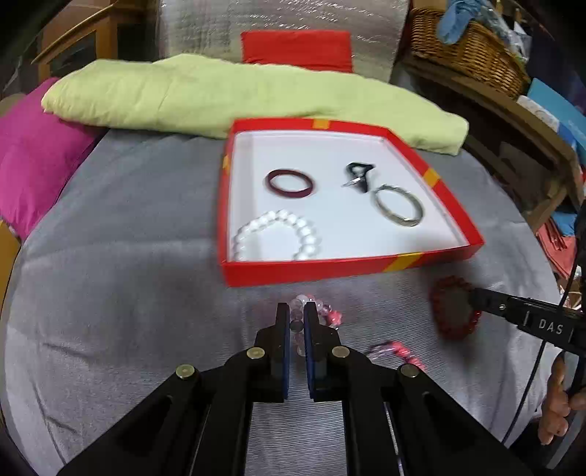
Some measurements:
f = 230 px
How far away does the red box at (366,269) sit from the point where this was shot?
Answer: Close to 0.167 m.
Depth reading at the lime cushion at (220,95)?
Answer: That's 0.262 m.
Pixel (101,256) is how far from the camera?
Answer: Pixel (101,256) sits about 0.161 m away.
